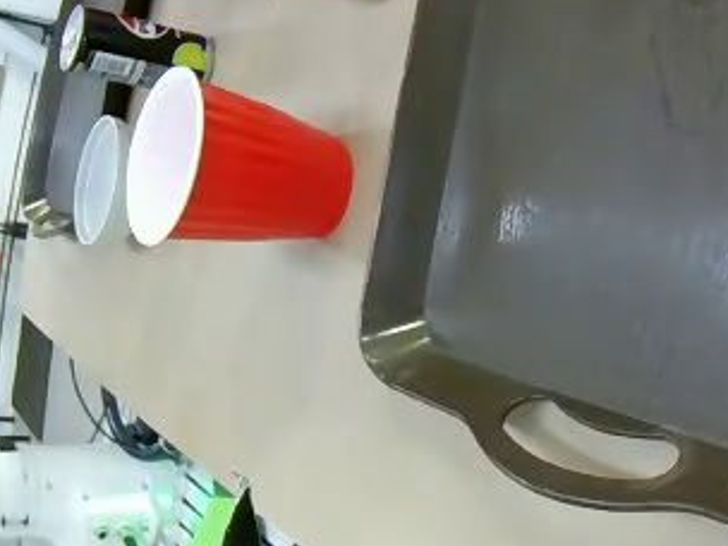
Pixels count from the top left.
**Question:** How far away does the surface at x=487, y=494 sit from the point where this was shot? Say it as you would aloud.
**Answer:** thirty-nine centimetres

**Question:** how far apart the surface at x=235, y=235 and the surface at x=75, y=185
Say it as you would aloud.
**Answer:** forty-seven centimetres

**Question:** Find how much deeper the surface at x=223, y=120 is than the surface at x=611, y=489 in this image. Say it as you would aloud.
**Answer:** fifteen centimetres

**Question:** Range to the surface at x=235, y=235? Say it as you would aloud.
**Answer:** forty-eight centimetres

**Question:** Farther one, the surface at x=712, y=482 or the surface at x=75, y=185?
**Answer:** the surface at x=75, y=185

**Question:** What is the depth value of the surface at x=484, y=116? Say it as you would aloud.
**Answer:** forty-one centimetres

